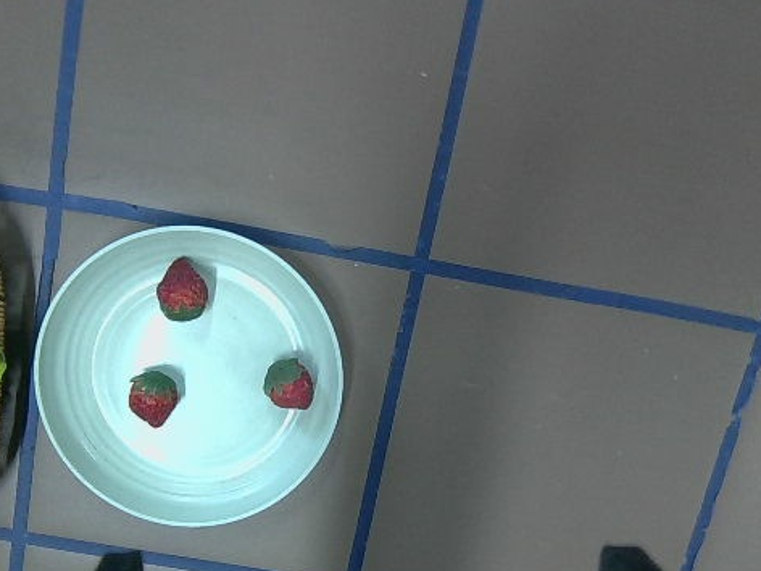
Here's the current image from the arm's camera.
The small red strawberry located at (x=182, y=294) is at a depth of 0.461 meters.
The real width of the plate located at (x=229, y=452) is roughly 0.196 meters.
The physical width of the small red strawberry located at (x=182, y=294) comes out to 0.030 meters.
The estimated depth of the plate located at (x=229, y=452) from the camera is 0.512 meters.
